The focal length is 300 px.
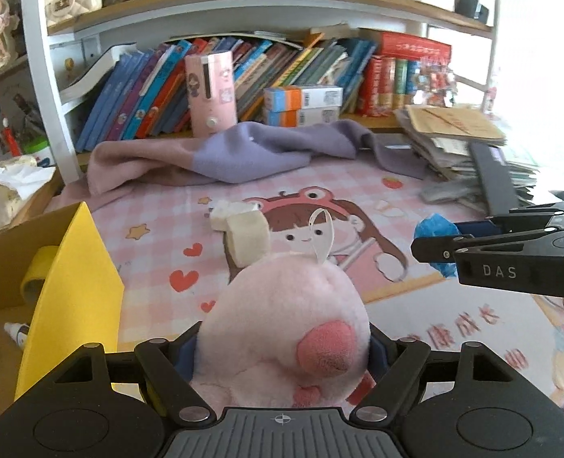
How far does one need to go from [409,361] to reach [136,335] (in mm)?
261

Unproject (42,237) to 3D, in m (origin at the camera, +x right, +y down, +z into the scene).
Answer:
(-0.238, 0.003, 0.231)

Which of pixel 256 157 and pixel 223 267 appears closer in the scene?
pixel 223 267

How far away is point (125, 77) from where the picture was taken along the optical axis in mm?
478

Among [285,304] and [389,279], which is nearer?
[285,304]

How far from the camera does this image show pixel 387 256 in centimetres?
34.1

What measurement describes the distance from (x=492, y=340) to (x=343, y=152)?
0.392 metres

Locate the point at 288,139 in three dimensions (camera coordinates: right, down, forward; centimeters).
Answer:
(1.1, -14.9, 48.9)

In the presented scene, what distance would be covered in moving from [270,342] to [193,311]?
208 mm

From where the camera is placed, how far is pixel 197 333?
0.356 feet

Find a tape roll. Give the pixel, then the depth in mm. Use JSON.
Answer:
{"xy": [36, 275], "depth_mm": 211}

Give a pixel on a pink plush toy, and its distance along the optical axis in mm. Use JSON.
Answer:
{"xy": [283, 317], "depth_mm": 96}

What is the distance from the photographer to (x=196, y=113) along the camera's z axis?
492 mm

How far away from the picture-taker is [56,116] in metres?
0.402

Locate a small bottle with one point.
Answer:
[20, 331]

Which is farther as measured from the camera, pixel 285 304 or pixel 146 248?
pixel 146 248

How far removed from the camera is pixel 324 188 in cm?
46.0

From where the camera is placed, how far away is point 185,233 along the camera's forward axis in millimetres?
379

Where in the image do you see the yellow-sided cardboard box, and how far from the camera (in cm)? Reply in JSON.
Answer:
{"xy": [77, 281], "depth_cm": 19.6}

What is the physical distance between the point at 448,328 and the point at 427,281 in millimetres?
64

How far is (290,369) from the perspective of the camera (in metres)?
0.096
